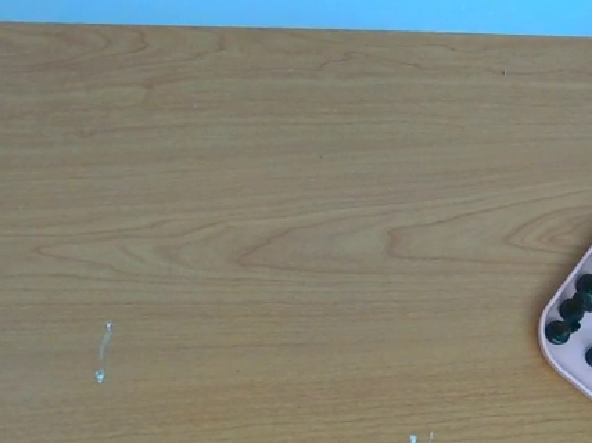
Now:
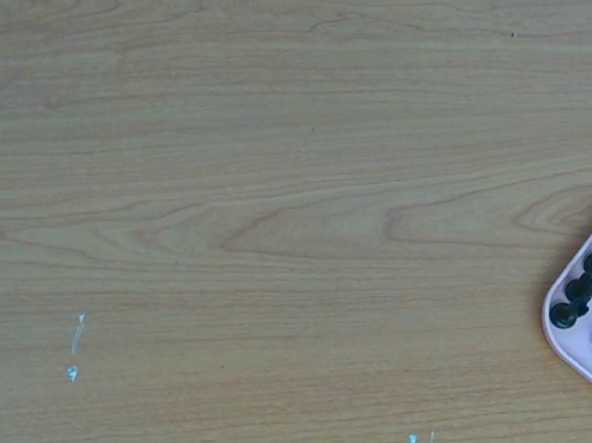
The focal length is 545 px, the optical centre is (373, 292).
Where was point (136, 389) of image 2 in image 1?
[158, 391]
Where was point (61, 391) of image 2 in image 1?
[89, 392]
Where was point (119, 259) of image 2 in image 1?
[144, 273]
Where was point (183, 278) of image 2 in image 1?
[202, 291]
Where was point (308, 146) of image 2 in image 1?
[317, 171]
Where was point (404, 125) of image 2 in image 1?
[404, 153]
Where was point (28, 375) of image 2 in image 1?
[59, 378]
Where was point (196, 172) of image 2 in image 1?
[214, 194]
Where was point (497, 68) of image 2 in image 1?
[489, 102]
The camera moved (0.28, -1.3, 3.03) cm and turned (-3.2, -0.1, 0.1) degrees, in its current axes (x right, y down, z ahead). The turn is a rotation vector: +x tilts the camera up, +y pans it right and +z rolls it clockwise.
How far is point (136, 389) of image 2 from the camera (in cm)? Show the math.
Match in image 1: (158, 391)
Lens distortion: small
With the camera's turn undone = (158, 391) rotated by (3.2, 0.1, -0.1) degrees = (161, 360)
Parallax in y = 360 - 389 = -29 px
Pixels from centre = 360 - 292 = 68 px
Depth = (focal length * move down - pixels from centre * move ahead) / parallax = (545 * (-1.3) - 68 * 3.03) / (-29) = (-708.5 - 206.04) / (-29) = -914.54 / (-29) = 31.5 cm
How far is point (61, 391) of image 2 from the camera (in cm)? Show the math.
Match in image 1: (89, 392)
Lens distortion: small
With the camera's turn undone = (89, 392) rotated by (3.2, 0.1, -0.1) degrees = (93, 361)
Parallax in x = 93 - 61 = 32 px
Pixels from centre = 93 - 373 = -280 px
Depth = (focal length * move right - pixels from centre * move ahead) / parallax = (545 * 0.28 - (-280) * 3.03) / 32 = (152.6 - (-848.4)) / 32 = 1001 / 32 = 31.3 cm
